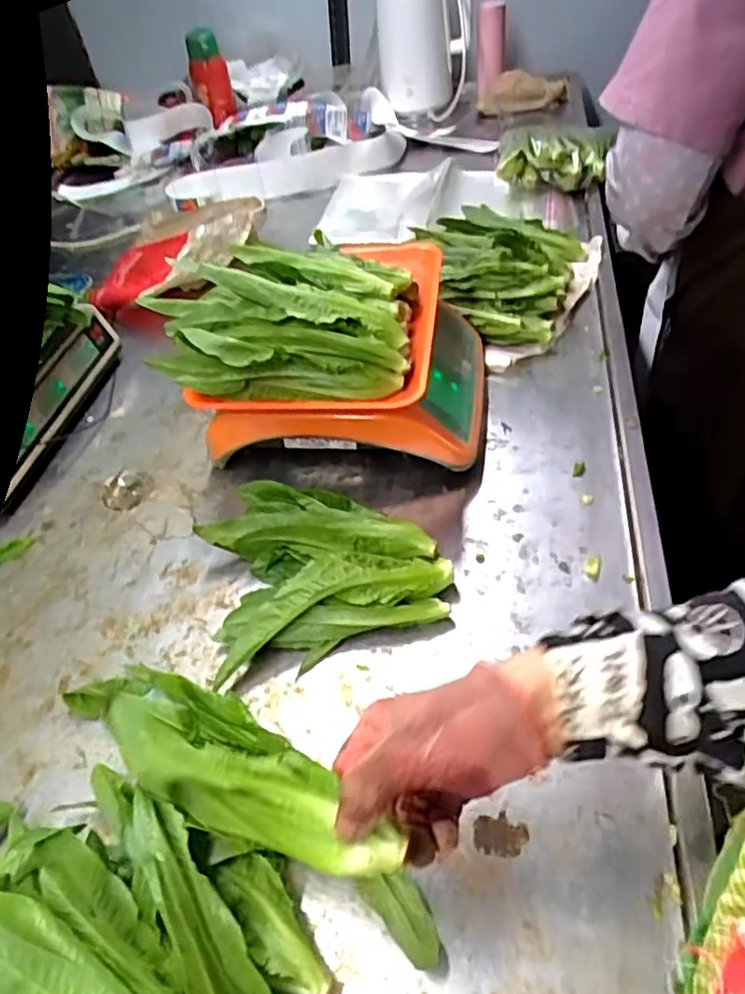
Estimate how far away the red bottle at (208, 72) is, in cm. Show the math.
Opposite edges: (194, 28), (219, 126)
Actual size ≈ 19.9 cm
Size in pixels = √((219 − 194)² + (126 − 28)²) = 101 px
Focal length ≈ 650 px
Depth = focal length × actual size ÷ size in pixels = 650 × 19.9 ÷ 101 = 128.1 cm
